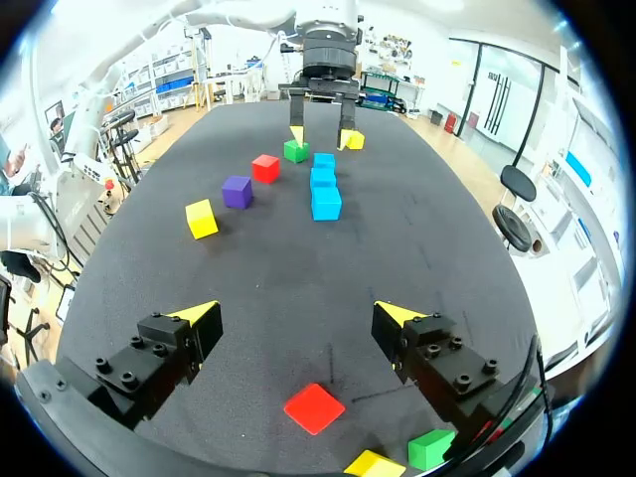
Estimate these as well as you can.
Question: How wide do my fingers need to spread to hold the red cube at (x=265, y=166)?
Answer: 4.0 cm

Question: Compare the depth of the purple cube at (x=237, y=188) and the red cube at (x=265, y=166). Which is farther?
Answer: The red cube

